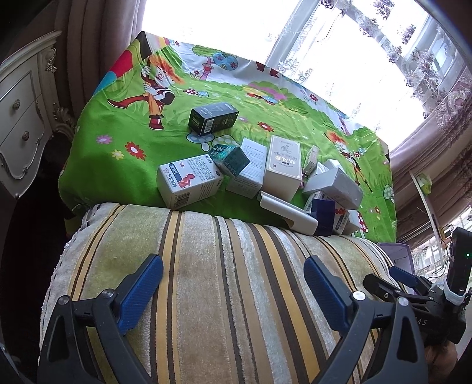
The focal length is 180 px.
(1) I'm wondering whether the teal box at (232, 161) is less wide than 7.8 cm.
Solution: Yes.
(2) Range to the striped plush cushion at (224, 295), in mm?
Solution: It's about 106 mm away.
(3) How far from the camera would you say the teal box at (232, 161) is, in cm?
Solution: Somewhere near 20.3 cm.
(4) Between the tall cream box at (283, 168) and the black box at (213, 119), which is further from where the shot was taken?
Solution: Farther: the black box
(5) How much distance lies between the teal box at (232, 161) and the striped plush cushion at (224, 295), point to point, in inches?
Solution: The distance is about 5.7 in.
